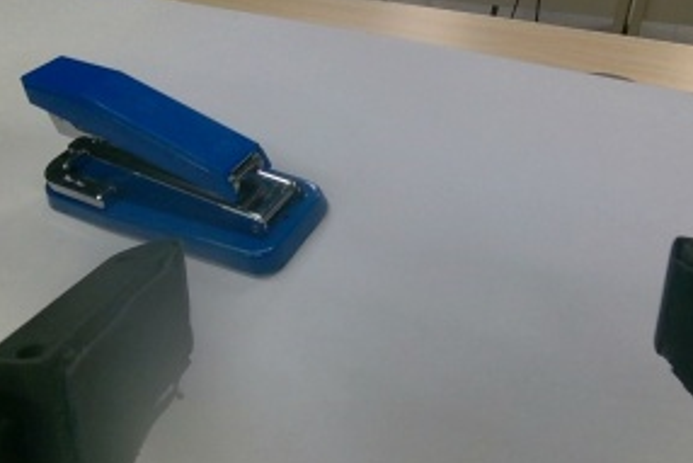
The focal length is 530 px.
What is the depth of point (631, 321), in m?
0.178
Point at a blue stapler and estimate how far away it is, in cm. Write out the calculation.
Position in the image: (158, 173)
Edge pixels: (140, 237), (187, 106)
Span in pixels = sqrt((187 - 140)^2 + (237 - 106)^2) = 139 px
Real span ≈ 5.8 cm
Distance from the camera = focal length * real span / span in pixels = 530 * 5.8 / 139 = 22.1 cm
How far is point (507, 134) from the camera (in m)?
0.259
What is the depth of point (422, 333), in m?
0.182
